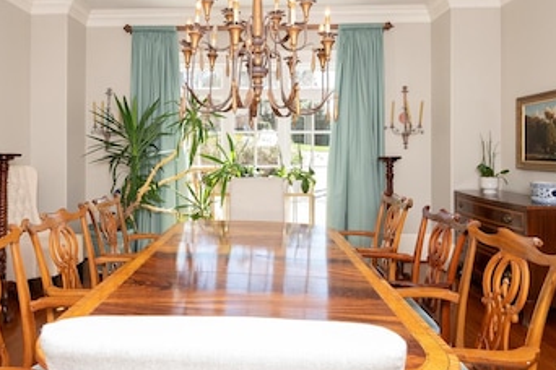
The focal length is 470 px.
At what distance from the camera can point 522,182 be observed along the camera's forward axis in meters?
4.29

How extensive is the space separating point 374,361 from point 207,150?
14.6 feet

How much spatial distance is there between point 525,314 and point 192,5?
4063 millimetres

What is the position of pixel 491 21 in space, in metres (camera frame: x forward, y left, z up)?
(4.55, -2.00, 1.55)

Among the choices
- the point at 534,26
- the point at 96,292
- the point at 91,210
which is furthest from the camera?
the point at 534,26

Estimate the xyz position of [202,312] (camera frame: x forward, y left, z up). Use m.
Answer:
(1.39, 0.23, -0.37)

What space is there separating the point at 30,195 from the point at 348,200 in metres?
3.04

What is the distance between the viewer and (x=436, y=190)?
4.95 meters

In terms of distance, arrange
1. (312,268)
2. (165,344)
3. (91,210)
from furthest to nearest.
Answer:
(91,210) → (312,268) → (165,344)

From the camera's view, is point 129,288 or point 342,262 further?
point 342,262

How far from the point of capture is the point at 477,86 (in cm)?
459

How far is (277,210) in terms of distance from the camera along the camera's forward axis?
3.51m

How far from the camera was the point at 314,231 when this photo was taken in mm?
2820

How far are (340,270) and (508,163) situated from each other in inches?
125

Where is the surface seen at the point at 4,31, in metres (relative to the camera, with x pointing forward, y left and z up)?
(3.96, 2.45, 1.37)

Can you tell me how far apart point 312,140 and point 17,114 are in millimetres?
2969

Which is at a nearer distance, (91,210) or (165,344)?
(165,344)

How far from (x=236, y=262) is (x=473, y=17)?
3767 mm

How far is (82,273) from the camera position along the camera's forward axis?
453cm

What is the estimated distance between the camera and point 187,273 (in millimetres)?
1821

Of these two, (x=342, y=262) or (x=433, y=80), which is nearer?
(x=342, y=262)

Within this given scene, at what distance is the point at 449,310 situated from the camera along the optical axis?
6.89 feet

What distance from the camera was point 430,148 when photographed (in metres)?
5.06
